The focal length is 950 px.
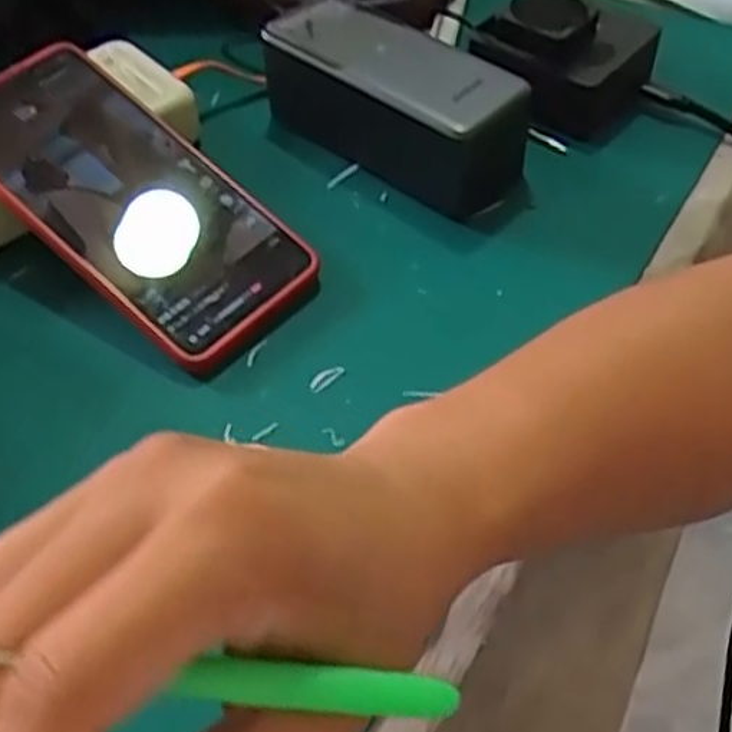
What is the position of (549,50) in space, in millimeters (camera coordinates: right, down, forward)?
(87, -150, 452)

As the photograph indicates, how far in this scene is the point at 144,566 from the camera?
164 millimetres

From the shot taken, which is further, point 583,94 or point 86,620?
point 583,94

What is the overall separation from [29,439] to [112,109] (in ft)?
0.52

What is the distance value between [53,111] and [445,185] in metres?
0.18

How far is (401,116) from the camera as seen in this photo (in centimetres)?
42.4

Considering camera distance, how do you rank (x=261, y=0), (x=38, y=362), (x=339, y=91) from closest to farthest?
(x=38, y=362) → (x=339, y=91) → (x=261, y=0)

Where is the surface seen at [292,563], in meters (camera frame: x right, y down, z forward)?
(-0.014, 0.036, 0.175)

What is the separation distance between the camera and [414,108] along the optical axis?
412 mm

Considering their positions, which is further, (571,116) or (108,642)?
(571,116)

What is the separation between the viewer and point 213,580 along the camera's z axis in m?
0.17

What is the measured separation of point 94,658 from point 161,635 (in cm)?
1.2

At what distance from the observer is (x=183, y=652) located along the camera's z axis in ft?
0.54

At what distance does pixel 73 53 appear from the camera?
44.2 cm

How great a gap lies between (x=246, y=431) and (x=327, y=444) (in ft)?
0.11

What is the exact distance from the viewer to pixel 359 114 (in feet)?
1.44

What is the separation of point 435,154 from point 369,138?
34 millimetres

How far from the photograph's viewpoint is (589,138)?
0.46 m

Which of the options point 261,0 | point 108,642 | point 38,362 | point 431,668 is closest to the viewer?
point 108,642

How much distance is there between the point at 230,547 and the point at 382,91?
0.30m

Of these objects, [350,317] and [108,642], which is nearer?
[108,642]

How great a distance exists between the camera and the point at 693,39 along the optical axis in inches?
21.04

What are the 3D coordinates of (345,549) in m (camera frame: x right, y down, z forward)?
(-0.004, 0.035, 0.184)
